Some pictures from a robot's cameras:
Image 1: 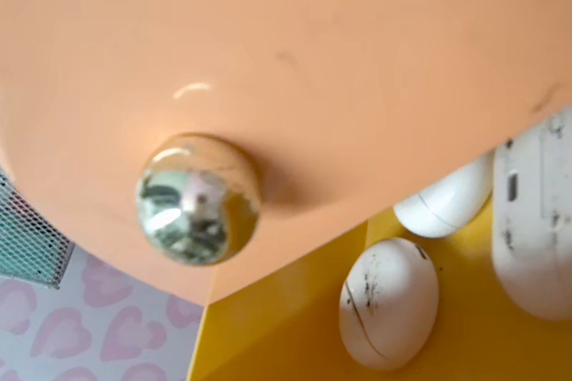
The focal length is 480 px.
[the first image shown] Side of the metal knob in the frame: left.
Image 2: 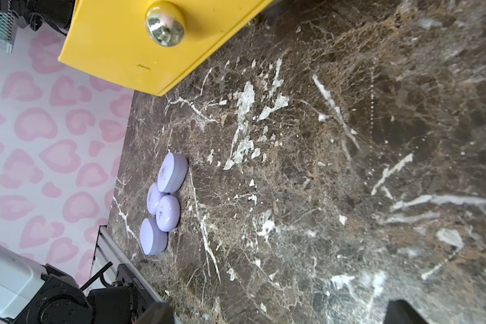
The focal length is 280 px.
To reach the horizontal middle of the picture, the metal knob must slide right.
